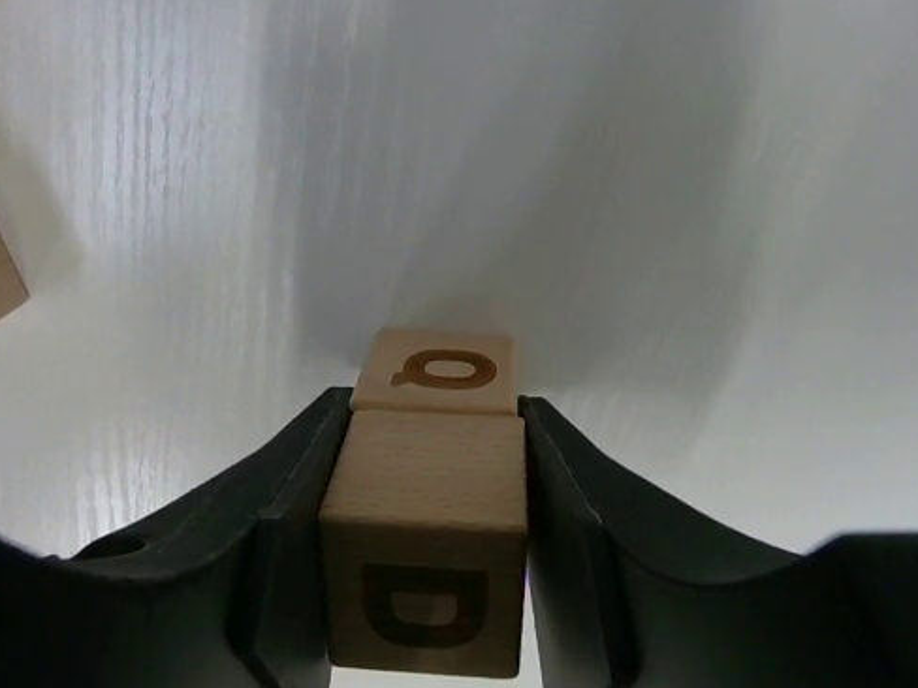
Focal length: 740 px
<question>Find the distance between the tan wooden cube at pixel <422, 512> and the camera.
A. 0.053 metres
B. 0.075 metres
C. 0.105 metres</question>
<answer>C.</answer>
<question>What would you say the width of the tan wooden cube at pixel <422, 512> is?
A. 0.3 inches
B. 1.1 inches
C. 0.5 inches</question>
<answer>B.</answer>
